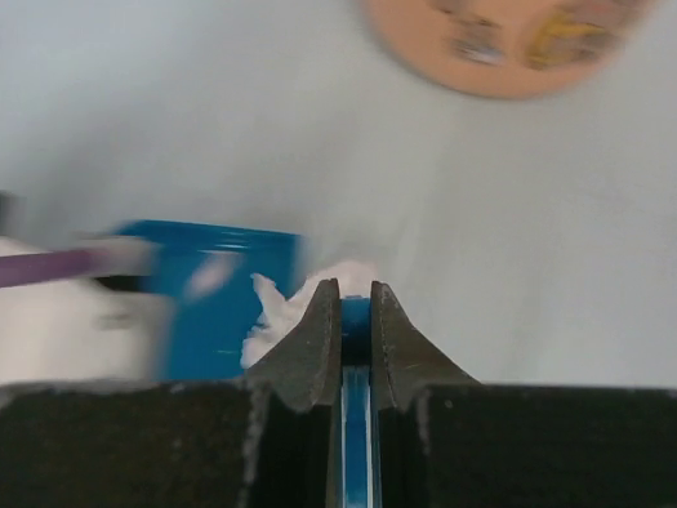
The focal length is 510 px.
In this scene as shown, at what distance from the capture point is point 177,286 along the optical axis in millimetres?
294

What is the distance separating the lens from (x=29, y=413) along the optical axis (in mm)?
36

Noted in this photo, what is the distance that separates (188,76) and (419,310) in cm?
22.8

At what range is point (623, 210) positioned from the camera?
0.31m

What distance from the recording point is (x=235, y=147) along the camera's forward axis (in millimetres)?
332

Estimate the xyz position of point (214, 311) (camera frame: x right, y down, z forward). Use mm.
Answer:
(-69, 32, 288)

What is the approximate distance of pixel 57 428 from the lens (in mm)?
35

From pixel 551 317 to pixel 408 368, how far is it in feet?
0.75

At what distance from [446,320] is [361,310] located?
0.580 feet

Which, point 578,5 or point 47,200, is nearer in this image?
point 578,5

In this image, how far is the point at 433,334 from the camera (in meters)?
0.28

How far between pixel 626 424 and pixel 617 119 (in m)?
0.37

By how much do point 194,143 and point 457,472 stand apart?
0.33 m

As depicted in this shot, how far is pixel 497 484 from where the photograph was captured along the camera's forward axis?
3.1 centimetres

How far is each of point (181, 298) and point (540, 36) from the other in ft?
0.83

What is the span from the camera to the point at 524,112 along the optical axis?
1.122 ft

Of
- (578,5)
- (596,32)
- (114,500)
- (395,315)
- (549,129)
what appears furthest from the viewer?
(549,129)

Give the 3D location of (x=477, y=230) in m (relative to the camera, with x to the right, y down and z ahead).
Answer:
(0.086, -0.015, 0.307)

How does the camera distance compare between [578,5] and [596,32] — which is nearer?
[578,5]

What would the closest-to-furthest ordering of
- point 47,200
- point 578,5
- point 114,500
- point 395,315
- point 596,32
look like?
point 114,500 < point 395,315 < point 578,5 < point 596,32 < point 47,200

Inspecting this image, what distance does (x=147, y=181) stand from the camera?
0.32 metres

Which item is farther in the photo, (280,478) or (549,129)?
(549,129)

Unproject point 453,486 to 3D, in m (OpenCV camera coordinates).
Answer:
(0.007, 0.014, 0.031)
